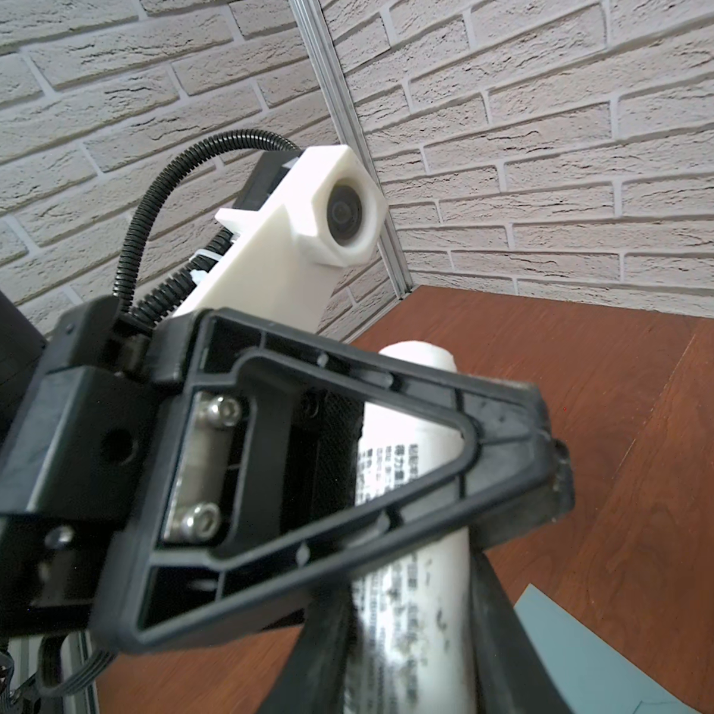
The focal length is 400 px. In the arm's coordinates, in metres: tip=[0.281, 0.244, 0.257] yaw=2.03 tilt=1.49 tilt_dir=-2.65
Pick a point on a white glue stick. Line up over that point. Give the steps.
White glue stick: pixel (411, 650)
Going straight down, the gripper lands: below the picture
Gap right in the picture ≈ 0.007 m
Gap up in the picture ≈ -0.021 m, ignoring height (the point only appears above the landing spot because of the viewpoint)
Picture right, in the arm's axes = (cos(yaw), sin(yaw)) = (cos(2.03), sin(2.03)) = (-0.443, 0.896)
Picture up, in the arm's axes = (-sin(yaw), cos(yaw)) = (-0.896, -0.443)
Move = gap right * picture right + gap up * picture up = 0.007 * (-0.443, 0.896) + (-0.021) * (-0.896, -0.443) = (0.016, 0.016) m
New position = tip + move = (0.281, 0.244) + (0.016, 0.016) = (0.297, 0.260) m
Length of the move = sqrt(0.016^2 + 0.016^2) = 0.023 m
Lined up already (within 0.02 m)? 0.023 >= 0.02, so no
